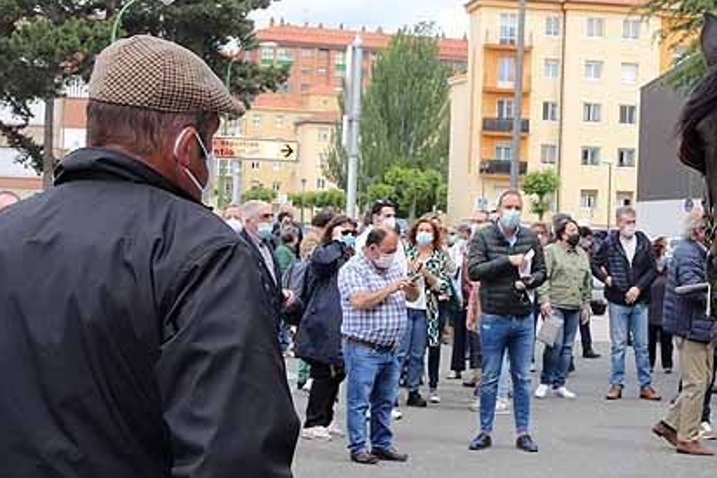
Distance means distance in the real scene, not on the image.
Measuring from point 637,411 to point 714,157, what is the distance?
1183 cm

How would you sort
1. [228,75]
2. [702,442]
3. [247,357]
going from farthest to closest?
[228,75] → [702,442] → [247,357]

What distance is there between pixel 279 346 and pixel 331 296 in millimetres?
10354

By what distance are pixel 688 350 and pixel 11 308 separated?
36.9 ft

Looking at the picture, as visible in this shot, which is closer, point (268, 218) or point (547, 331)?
point (268, 218)

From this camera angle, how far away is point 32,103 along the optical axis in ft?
186

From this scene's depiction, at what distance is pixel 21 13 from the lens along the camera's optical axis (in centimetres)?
4973

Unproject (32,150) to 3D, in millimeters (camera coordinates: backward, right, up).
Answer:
(-58075, -11992, 3311)

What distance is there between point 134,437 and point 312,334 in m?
10.2

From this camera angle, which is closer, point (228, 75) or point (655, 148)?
point (228, 75)

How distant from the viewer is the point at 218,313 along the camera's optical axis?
2457 millimetres

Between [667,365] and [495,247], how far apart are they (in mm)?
8435

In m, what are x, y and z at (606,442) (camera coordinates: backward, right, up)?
(-13.39, 2.17, -1.78)

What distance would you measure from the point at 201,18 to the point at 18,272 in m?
44.3

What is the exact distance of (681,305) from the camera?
14.0 metres

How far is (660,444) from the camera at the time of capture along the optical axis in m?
13.3

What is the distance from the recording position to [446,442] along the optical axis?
13.4m

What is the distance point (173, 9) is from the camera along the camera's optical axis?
1824 inches

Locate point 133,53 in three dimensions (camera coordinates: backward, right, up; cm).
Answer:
(-280, -40, 34)

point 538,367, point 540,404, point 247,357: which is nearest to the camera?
point 247,357

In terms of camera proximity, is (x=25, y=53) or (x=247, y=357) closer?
(x=247, y=357)

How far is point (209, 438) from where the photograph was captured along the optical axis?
94.1 inches

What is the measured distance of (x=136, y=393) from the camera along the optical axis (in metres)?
2.56
